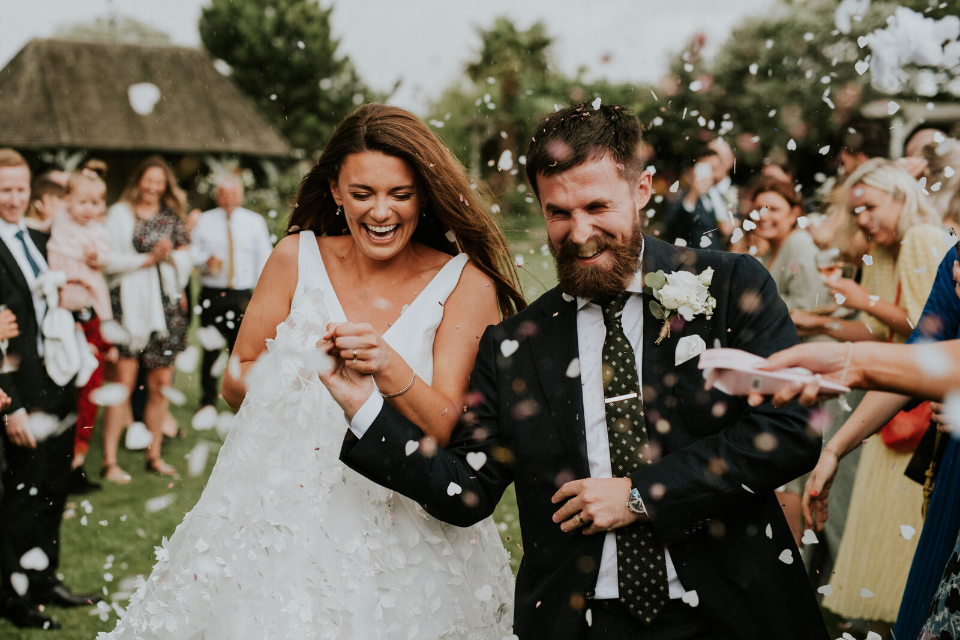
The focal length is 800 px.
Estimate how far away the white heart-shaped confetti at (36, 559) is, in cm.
449.2
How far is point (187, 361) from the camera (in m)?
7.363
